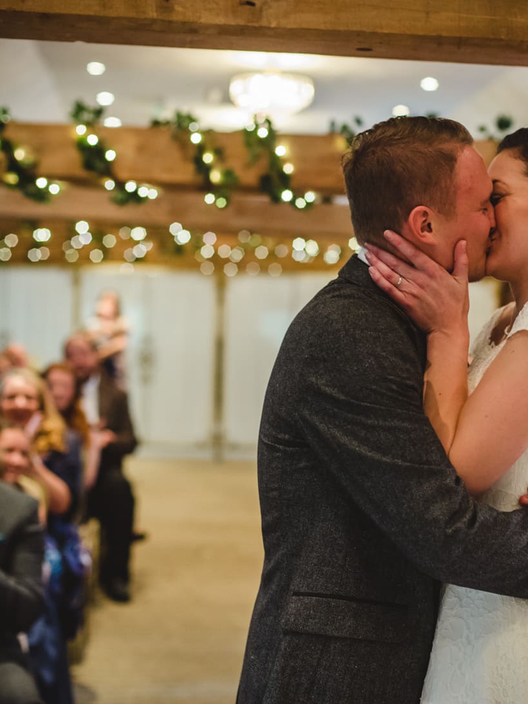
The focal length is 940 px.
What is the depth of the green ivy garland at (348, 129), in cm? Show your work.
Edges: (328, 127), (363, 127)
Actual span ≈ 18.5 cm
Span in the image = 363 − 328 = 35 px
Depth = focal length × actual span ÷ span in the image = 940 × 18.5 ÷ 35 = 496.9 cm
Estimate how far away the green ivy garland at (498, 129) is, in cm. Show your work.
Edges: (482, 136), (514, 119)
Actual span ≈ 19.1 cm
Span in the image = √((514 − 482)² + (136 − 119)²) = 36 px
Depth = focal length × actual span ÷ span in the image = 940 × 19.1 ÷ 36 = 498.7 cm
